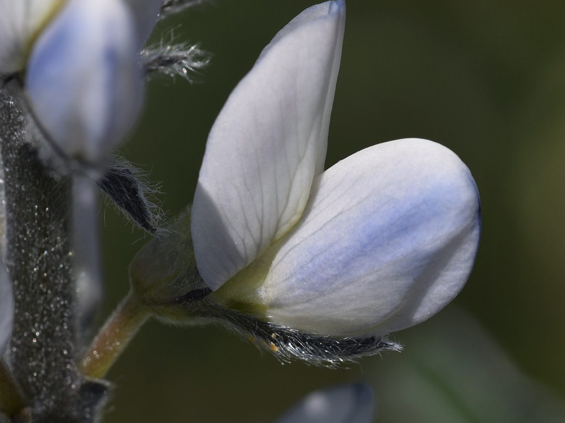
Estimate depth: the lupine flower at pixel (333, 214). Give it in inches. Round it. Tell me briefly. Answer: 2 in.
